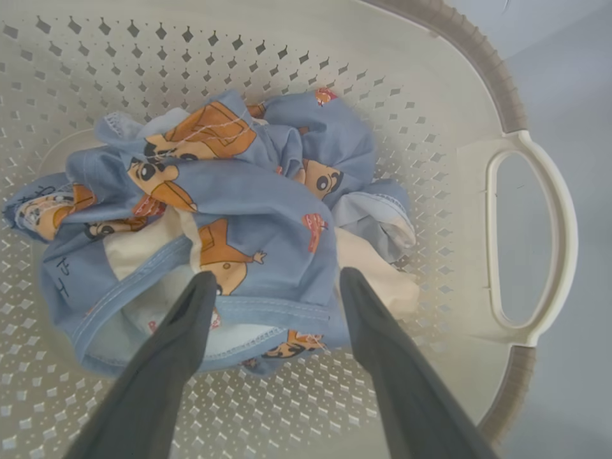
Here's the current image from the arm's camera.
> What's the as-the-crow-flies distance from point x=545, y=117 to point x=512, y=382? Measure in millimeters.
414 mm
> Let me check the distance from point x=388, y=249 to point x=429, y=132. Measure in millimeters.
67 mm
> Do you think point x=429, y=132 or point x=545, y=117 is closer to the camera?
point x=429, y=132
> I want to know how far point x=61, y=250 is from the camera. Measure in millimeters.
122 mm
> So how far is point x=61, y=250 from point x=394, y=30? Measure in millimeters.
173 mm
